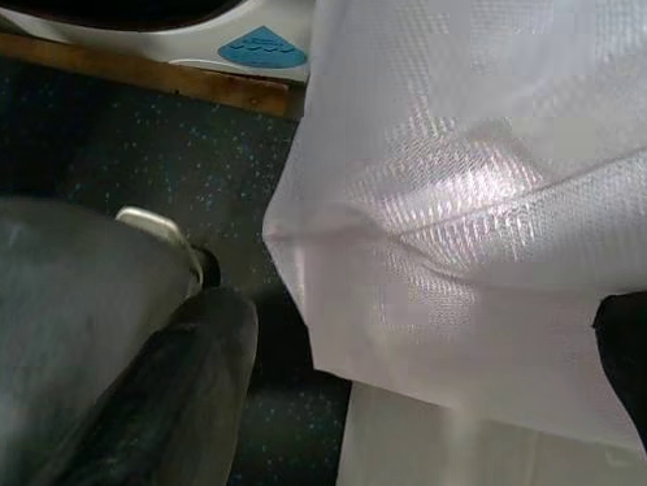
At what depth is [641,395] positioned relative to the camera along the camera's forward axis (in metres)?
0.084

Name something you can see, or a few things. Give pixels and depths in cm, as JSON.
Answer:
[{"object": "white bag", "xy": [515, 146], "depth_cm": 9.8}]

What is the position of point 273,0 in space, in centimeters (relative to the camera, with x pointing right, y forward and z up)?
(-4.4, 46.7, 21.3)

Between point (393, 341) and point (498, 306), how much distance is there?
6.5cm

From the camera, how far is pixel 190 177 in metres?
0.609

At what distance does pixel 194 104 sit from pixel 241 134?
63 millimetres

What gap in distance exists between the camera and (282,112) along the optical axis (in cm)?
68.5

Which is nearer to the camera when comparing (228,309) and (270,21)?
(228,309)

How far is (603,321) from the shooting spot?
87mm

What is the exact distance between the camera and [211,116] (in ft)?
2.004

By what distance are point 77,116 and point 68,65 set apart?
0.379 ft

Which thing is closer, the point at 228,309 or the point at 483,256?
the point at 228,309

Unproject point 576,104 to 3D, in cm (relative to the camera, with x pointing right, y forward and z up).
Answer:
(4.1, 8.3, 2.2)

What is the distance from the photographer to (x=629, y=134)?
0.081 meters

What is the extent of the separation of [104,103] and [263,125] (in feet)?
0.588

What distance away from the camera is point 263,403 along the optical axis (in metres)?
0.606

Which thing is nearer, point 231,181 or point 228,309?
point 228,309

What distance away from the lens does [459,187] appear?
0.106m
